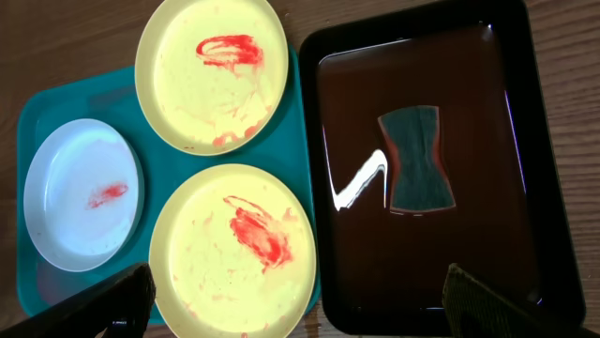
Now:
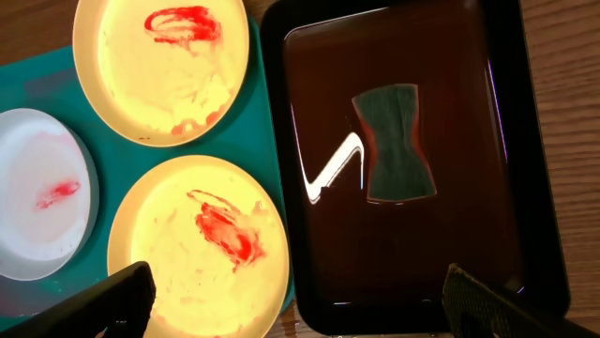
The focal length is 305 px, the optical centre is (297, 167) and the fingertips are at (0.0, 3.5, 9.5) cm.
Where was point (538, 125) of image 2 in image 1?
[551, 146]
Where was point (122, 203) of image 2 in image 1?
[165, 205]
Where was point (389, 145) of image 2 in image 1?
[412, 159]
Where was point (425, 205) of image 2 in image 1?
[444, 217]
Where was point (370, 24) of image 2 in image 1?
[395, 53]
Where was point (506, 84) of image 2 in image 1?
[522, 109]
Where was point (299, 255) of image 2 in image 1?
[325, 260]
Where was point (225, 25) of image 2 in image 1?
[266, 51]
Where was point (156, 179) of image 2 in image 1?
[196, 185]
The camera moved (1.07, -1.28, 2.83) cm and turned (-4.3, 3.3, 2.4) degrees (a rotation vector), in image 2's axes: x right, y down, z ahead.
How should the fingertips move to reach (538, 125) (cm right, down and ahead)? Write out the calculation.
In image 1: (551, 146)
Lens distortion: small
Corrected for the turn = (551, 146) rotated by (4.3, -3.3, -2.4) degrees = (523, 114)
Parallax in x = 523 - 538 = -15 px
Pixels from centre = 523 - 297 = 226 px
Depth = (focal length · move right - pixels from centre · move ahead) / parallax = (305 · 1.07 - 226 · 2.83) / (-15) = (326.35 - 639.58) / (-15) = -313.23 / (-15) = 20.9 cm
Right of the camera ≈ 16.8 cm
Down from the camera ≈ -2.9 cm
Offset = (right, down, depth) - fingertips = (16.8, -2.9, 20.9) - (0.0, 3.5, 9.5) = (16.8, -6.4, 11.4) cm
Is that point where the fingertips would close? no
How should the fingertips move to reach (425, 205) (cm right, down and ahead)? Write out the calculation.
In image 1: (444, 217)
Lens distortion: small
Corrected for the turn = (444, 217) rotated by (4.3, -3.3, -2.4) degrees = (423, 187)
Parallax in y = 187 - 205 = -18 px
Pixels from centre = 187 - 167 = 20 px
Depth = (focal length · move down - pixels from centre · move ahead) / parallax = (305 · (-1.28) - 20 · 2.83) / (-18) = (-390.4 - 56.6) / (-18) = -447 / (-18) = 24.8 cm
Right of the camera = (x - centre x) · depth / focal length = (425 - 297) · 24.8 / 305 = 10.4 cm
Down from the camera = (y - centre y) · depth / focal length = (205 - 167) · 24.8 / 305 = 3.1 cm
Offset = (right, down, depth) - fingertips = (10.4, 3.1, 24.8) - (0.0, 3.5, 9.5) = (10.4, -0.4, 15.3) cm
Is that point where the fingertips would close? no
